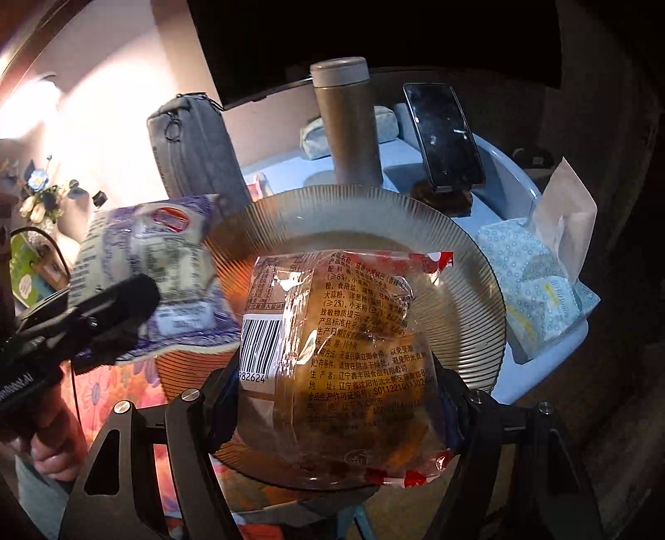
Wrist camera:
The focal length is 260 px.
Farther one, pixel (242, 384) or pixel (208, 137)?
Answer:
pixel (208, 137)
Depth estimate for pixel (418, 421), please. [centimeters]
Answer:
7.2
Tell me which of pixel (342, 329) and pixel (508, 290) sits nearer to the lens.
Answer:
pixel (342, 329)
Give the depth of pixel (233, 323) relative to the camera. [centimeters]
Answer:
12.1
